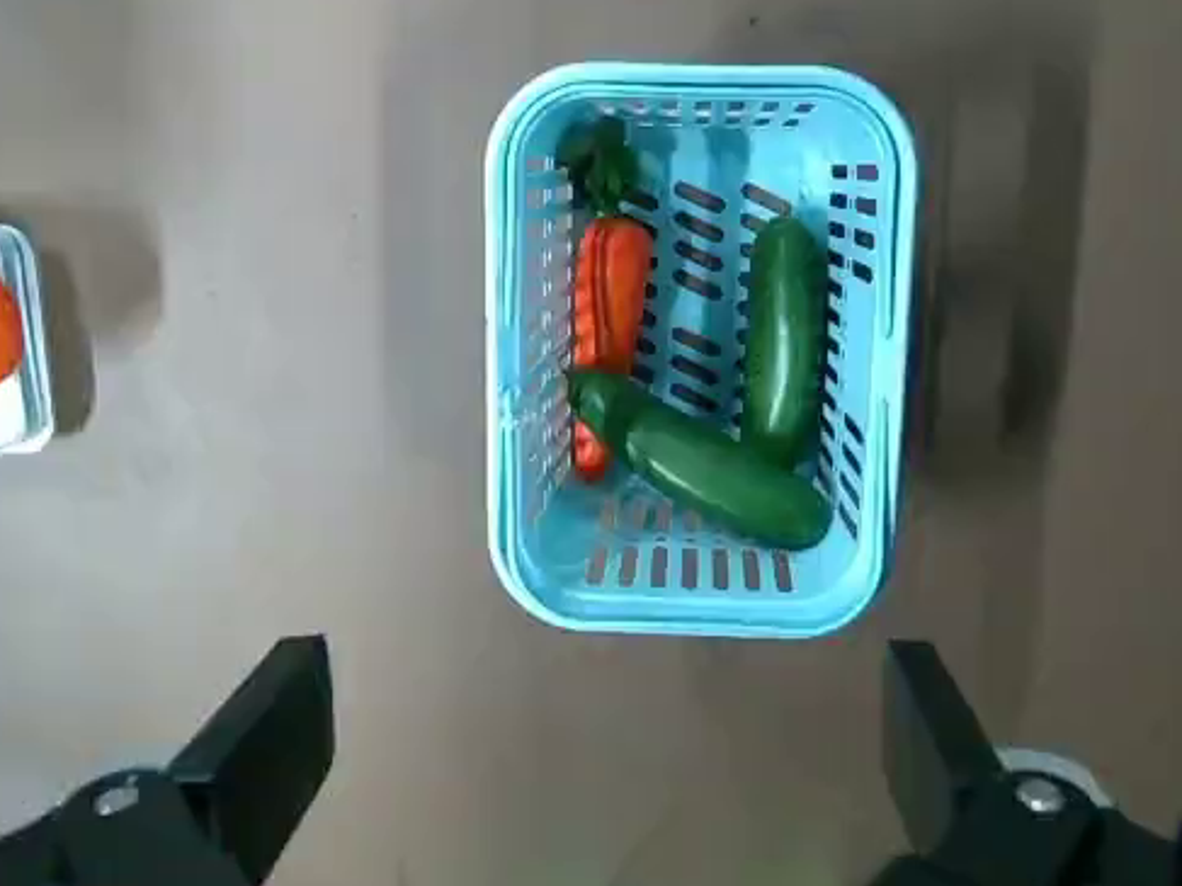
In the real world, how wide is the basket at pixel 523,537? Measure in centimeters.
About 20.0 centimeters across.
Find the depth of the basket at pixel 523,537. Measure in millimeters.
Roughly 474 millimeters.
